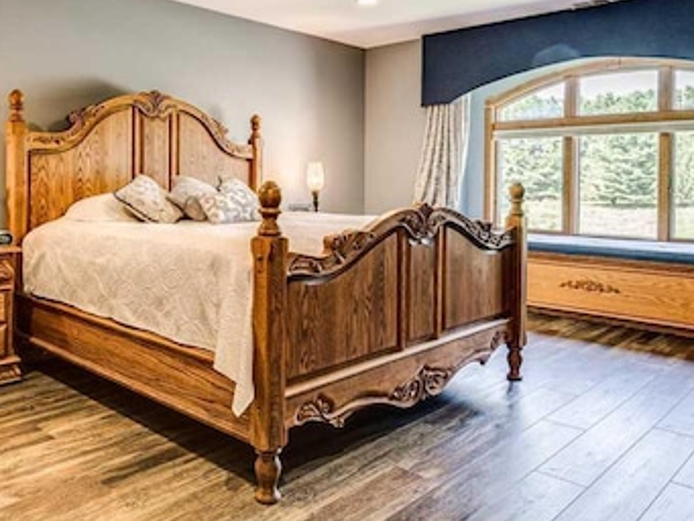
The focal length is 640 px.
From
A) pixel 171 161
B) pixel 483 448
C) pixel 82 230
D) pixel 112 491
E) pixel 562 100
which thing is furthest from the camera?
pixel 562 100

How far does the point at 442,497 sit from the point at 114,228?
2.10 metres

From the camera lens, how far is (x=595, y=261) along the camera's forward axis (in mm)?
5327

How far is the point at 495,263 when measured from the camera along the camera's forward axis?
3632 mm

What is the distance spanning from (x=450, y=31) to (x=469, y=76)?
452 millimetres

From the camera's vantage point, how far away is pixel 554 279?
556cm

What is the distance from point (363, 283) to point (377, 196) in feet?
13.3

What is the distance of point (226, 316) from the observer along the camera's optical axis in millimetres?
2376

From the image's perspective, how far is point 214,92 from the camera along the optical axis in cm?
504

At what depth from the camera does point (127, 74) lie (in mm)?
4352

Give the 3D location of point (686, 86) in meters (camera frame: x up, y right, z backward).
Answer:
(1.39, 2.65, -5.44)

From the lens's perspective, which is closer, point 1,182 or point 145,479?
point 145,479

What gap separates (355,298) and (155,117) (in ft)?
8.25

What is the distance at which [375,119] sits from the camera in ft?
21.5

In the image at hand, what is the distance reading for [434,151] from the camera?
610cm

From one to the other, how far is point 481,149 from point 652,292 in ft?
6.89

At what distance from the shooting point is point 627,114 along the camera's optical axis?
568 centimetres

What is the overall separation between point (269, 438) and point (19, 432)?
4.23 feet

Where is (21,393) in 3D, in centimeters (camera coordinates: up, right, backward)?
(-71, -174, -328)

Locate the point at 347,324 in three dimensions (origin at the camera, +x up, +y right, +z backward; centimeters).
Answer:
(-25, -1, -264)

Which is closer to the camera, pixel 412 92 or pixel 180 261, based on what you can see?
pixel 180 261

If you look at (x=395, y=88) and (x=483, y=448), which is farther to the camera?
(x=395, y=88)

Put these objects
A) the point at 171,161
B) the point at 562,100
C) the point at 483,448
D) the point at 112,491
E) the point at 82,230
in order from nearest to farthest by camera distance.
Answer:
the point at 112,491, the point at 483,448, the point at 82,230, the point at 171,161, the point at 562,100
